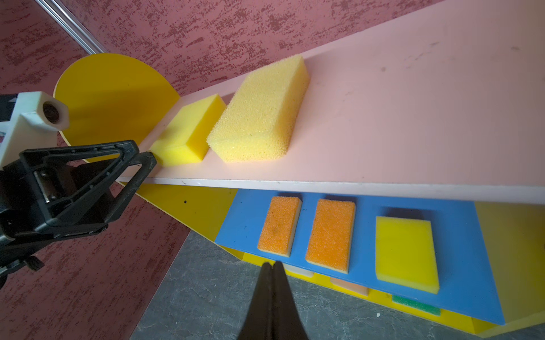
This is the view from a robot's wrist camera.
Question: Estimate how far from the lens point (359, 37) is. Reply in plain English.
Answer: The estimated depth of point (359, 37) from the camera is 0.218 m.

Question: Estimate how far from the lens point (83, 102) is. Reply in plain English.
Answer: The estimated depth of point (83, 102) from the camera is 0.287 m.

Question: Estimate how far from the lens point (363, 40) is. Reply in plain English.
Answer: The estimated depth of point (363, 40) from the camera is 0.209 m.

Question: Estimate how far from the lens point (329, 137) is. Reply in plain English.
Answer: The estimated depth of point (329, 137) from the camera is 0.144 m.

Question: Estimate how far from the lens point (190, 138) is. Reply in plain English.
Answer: The estimated depth of point (190, 138) from the camera is 0.200 m.

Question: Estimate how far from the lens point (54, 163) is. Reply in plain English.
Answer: The estimated depth of point (54, 163) from the camera is 0.167 m.

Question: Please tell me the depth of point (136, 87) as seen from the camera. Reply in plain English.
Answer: From the lens, point (136, 87) is about 0.348 m away.

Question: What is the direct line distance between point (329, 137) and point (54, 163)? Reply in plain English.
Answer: Taking depth into account, point (329, 137) and point (54, 163) are 0.234 m apart.

